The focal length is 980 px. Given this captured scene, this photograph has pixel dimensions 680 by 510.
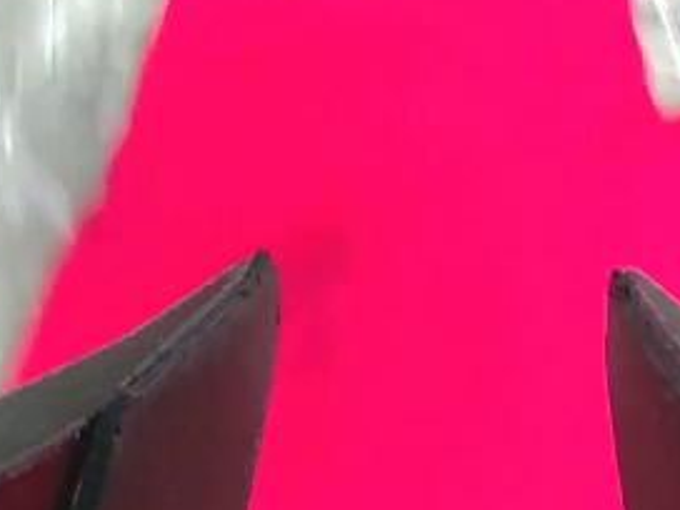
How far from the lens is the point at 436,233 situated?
1.093 feet

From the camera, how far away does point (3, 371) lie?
296 millimetres

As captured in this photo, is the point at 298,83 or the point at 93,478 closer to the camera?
the point at 93,478

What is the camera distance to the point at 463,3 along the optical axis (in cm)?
33.2

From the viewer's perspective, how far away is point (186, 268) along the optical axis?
309 millimetres

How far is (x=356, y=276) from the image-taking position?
12.79 inches

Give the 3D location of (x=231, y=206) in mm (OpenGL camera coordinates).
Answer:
(-33, 16, -312)

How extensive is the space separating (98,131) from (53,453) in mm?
228

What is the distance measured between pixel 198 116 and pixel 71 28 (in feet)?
0.145

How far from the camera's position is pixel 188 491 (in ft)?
0.369

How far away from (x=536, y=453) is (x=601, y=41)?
0.508ft

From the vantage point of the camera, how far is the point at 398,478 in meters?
0.338

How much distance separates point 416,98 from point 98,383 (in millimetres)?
241

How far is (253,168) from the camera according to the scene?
0.313 m

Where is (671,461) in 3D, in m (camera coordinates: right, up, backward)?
(0.034, -0.021, -0.100)

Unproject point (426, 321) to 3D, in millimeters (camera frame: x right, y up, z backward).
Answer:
(30, -22, -335)

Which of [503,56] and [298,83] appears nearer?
[298,83]

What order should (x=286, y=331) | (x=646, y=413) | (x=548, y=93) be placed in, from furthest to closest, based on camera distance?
(x=548, y=93), (x=286, y=331), (x=646, y=413)

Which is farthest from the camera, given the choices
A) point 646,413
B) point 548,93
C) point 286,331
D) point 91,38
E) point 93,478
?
point 548,93

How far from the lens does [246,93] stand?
31.1cm

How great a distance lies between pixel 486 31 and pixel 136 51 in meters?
0.118

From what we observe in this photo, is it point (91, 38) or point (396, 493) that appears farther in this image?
point (396, 493)
